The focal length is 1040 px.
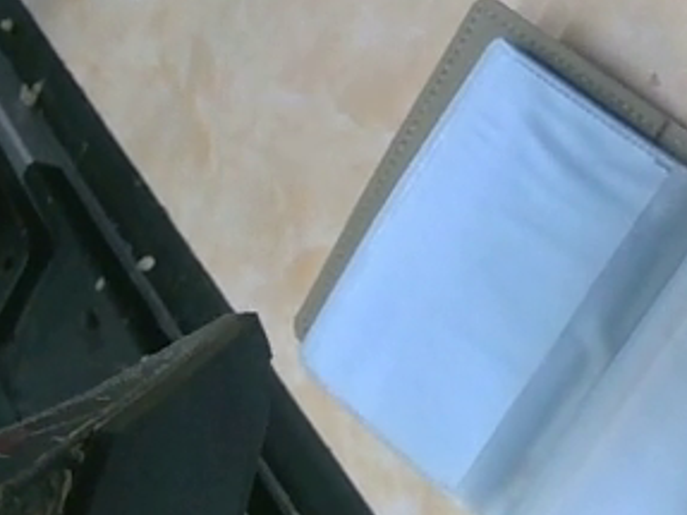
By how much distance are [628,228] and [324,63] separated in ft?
0.450

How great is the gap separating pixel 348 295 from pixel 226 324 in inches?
4.72

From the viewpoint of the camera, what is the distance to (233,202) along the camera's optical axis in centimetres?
34.6

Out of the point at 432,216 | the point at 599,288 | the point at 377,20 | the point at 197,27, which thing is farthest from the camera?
the point at 197,27

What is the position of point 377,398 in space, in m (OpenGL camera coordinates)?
(0.009, -0.033, -0.253)

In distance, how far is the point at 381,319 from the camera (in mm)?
252

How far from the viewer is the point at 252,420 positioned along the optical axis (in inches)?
5.78

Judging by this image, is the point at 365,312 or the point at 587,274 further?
the point at 365,312

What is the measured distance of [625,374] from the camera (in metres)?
0.215

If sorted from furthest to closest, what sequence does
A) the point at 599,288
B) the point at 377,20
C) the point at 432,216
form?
the point at 377,20
the point at 432,216
the point at 599,288

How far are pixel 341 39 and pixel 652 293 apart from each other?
0.145 meters

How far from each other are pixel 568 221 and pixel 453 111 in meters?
0.039

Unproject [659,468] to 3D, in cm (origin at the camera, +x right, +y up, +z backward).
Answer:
(6.4, -4.3, -20.5)

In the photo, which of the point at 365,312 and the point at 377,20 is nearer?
the point at 365,312

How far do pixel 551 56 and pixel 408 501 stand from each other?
119 millimetres

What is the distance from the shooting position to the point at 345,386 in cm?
25.8

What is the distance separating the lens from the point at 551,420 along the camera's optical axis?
8.94 inches

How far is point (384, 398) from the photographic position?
0.252 metres

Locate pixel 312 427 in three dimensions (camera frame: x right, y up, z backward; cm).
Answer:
(-0.7, -4.8, -30.7)

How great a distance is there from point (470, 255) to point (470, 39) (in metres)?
0.053

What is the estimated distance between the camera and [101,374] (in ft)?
1.253

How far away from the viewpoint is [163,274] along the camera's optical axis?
1.249 feet

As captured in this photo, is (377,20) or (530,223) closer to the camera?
(530,223)
